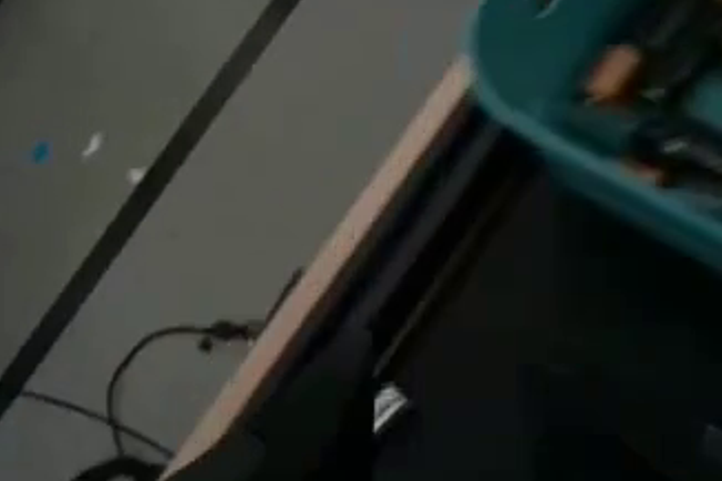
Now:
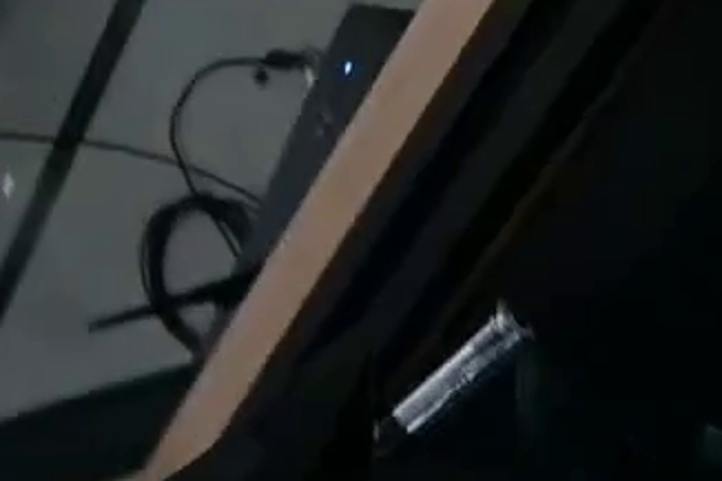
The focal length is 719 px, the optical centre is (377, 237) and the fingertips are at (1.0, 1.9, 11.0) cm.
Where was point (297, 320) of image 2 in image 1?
[275, 366]
